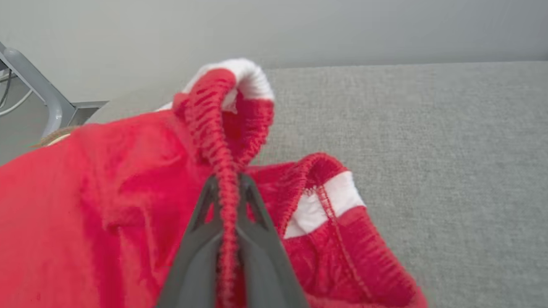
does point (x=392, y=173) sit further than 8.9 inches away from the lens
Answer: no
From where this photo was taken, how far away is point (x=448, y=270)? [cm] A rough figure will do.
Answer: 14 centimetres
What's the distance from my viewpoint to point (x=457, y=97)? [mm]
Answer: 195 millimetres
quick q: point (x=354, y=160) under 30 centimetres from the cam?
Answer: yes
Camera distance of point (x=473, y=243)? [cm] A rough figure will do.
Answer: 14 centimetres
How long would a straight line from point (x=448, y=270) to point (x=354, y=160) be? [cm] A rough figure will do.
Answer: 7 centimetres
